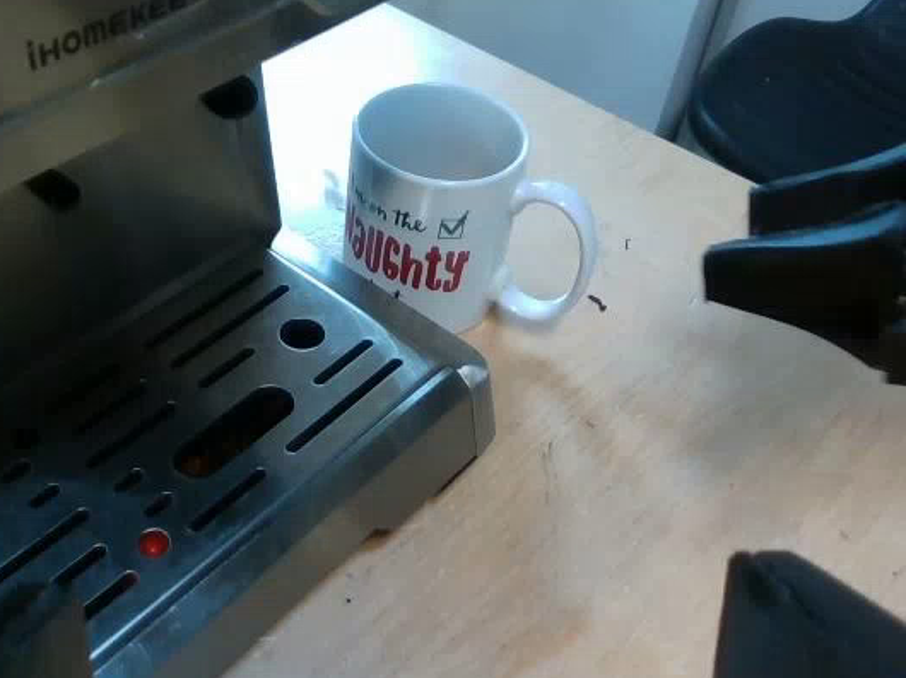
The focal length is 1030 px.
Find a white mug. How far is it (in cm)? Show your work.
Pixel: (431, 200)
Edges: (345, 200), (589, 216)
Apparent size = √((589 - 345)² + (216 - 200)²) = 245 px
Actual size ≈ 11.0 cm
Depth = focal length · actual size / apparent size = 1030 · 11.0 / 245 = 46.2 cm
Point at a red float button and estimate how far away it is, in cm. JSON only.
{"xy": [154, 543], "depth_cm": 35.1}
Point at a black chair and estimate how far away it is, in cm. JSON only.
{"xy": [804, 81], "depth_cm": 104.4}
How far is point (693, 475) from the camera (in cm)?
46.7
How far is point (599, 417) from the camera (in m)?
0.486
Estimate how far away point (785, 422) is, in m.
0.495
